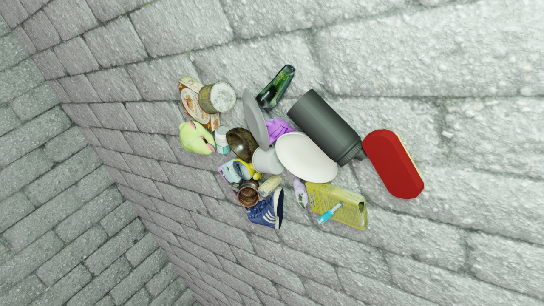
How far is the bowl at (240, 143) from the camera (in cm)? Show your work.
Opposite edges: (231, 129), (251, 162)
Actual size across the view ≈ 12.0 cm
Apparent size = √((251 − 231)² + (162 − 129)²) = 39 px
Focal length ≈ 390 px
Depth = focal length × actual size ÷ apparent size = 390 × 12.0 ÷ 39 = 120.0 cm
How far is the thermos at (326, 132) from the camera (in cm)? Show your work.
Opposite edges: (299, 98), (360, 160)
Actual size across the view ≈ 20.4 cm
Apparent size = √((360 − 299)² + (160 − 98)²) = 87 px
Depth = focal length × actual size ÷ apparent size = 390 × 20.4 ÷ 87 = 91.4 cm
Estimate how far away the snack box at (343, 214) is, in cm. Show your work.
Opposite edges: (307, 191), (367, 214)
Actual size across the view ≈ 18.2 cm
Apparent size = √((367 − 307)² + (214 − 191)²) = 64 px
Depth = focal length × actual size ÷ apparent size = 390 × 18.2 ÷ 64 = 110.9 cm
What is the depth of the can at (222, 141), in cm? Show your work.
Opposite edges: (221, 125), (223, 154)
Actual size across the view ≈ 9.9 cm
Apparent size = √((223 − 221)² + (154 − 125)²) = 29 px
Depth = focal length × actual size ÷ apparent size = 390 × 9.9 ÷ 29 = 133.1 cm
